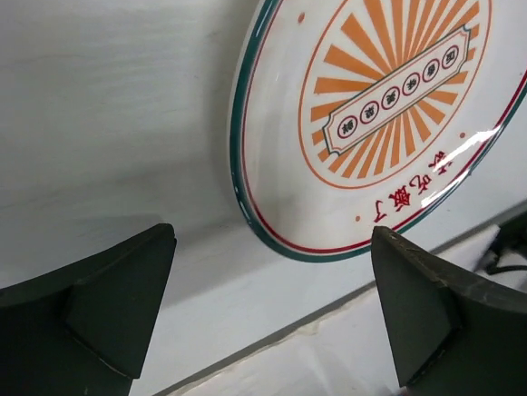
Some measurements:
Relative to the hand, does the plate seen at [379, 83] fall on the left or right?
Right.

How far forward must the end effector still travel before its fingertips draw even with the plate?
7.5 cm.

